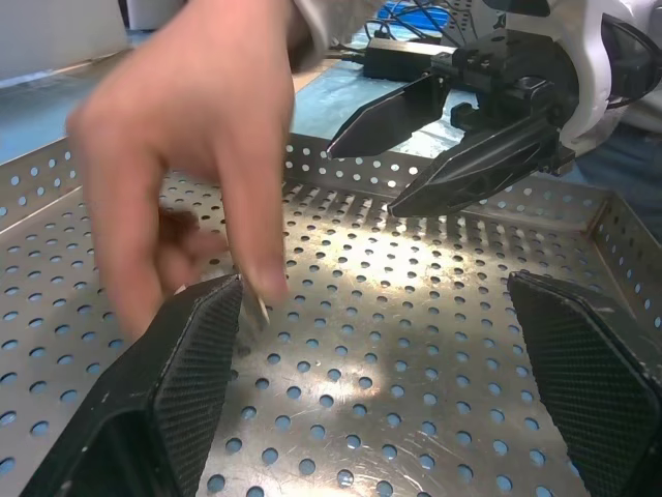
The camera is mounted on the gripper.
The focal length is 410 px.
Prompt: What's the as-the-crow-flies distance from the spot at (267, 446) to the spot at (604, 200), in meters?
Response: about 0.285 meters

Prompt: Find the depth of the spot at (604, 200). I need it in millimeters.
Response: about 294 millimeters

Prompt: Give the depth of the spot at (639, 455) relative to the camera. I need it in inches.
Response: about 2.4 inches

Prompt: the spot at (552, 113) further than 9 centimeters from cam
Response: yes

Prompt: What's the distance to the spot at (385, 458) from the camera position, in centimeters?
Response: about 15.8 centimeters

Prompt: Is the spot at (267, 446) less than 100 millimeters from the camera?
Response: no

